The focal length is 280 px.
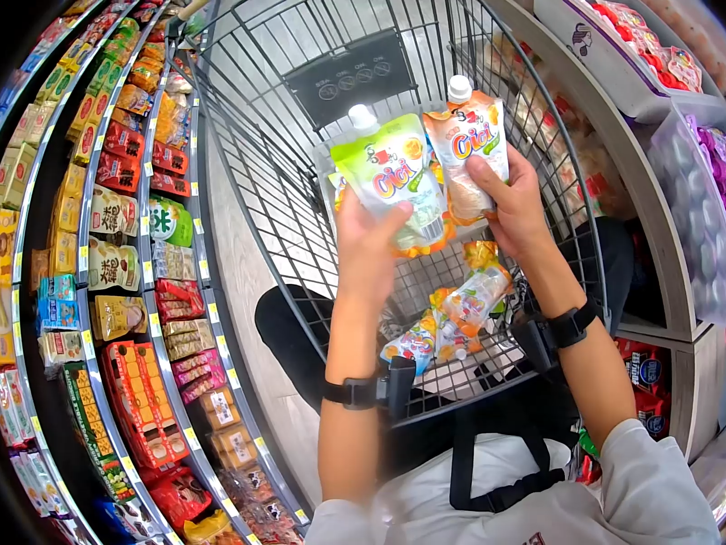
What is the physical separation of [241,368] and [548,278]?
127.3cm

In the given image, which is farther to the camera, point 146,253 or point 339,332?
point 146,253

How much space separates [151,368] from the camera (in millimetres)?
742

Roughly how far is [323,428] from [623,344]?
65.5cm

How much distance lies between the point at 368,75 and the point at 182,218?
1.083 m

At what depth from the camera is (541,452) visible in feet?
0.959

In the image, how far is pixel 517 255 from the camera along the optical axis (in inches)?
10.54

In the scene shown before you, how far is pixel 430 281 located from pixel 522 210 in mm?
386

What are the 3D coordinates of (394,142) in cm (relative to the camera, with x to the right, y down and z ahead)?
(2.7, -11.5, 22.9)

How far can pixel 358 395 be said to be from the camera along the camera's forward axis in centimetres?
27.5

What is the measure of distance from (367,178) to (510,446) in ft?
1.351

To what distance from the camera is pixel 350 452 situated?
10.44 inches

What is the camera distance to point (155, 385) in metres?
0.723

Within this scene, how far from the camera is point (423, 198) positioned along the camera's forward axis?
0.256 metres

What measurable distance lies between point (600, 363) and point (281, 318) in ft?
1.512

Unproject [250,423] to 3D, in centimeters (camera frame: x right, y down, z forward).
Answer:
(-51.6, 66.4, 104.6)

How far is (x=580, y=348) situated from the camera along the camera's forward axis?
0.226m

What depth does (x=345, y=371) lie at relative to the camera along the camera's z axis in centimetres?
27.6

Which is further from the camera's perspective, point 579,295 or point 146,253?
point 146,253

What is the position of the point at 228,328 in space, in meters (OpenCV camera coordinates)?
(-0.638, 0.256, 1.191)
